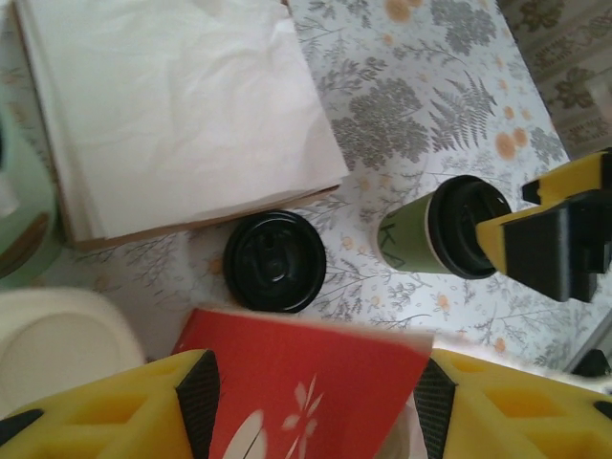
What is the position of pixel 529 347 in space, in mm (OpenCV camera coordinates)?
(287, 153, 481)

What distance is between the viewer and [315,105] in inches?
13.03

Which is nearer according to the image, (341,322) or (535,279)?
(535,279)

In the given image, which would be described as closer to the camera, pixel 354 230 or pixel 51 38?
pixel 51 38

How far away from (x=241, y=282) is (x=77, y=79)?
0.192 metres

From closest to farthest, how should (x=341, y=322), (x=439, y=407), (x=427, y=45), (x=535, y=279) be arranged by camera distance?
1. (x=439, y=407)
2. (x=535, y=279)
3. (x=341, y=322)
4. (x=427, y=45)

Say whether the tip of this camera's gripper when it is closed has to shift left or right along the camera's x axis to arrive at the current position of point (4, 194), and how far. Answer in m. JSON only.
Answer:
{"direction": "left", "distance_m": 0.123}

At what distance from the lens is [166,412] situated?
0.065m

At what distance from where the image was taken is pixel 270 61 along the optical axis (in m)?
0.323

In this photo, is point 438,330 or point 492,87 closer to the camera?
point 438,330

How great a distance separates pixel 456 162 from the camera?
0.476m

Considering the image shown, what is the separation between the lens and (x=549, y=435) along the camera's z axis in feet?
0.189

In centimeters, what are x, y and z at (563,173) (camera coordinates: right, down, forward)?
(20.8, -4.6, 30.1)

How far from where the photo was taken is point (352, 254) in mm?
387

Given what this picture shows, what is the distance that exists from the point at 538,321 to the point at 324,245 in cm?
33.6

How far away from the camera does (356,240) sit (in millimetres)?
391

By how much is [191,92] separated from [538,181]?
300mm

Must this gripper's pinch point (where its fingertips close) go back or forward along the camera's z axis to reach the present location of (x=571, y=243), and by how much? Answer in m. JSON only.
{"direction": "forward", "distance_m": 0.117}

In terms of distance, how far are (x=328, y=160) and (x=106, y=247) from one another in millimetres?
192

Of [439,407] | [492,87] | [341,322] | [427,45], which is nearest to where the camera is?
[439,407]

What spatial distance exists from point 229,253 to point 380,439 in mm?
235

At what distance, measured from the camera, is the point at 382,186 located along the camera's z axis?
0.418 meters

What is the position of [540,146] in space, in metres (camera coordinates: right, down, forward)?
(0.352, -0.127, 0.562)

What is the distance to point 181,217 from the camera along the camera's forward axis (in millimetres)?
269

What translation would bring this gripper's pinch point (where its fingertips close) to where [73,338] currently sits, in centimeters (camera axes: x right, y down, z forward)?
(-15.0, 3.4, 13.7)

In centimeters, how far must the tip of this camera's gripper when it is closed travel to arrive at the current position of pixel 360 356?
1.1

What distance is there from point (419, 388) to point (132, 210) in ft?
0.748
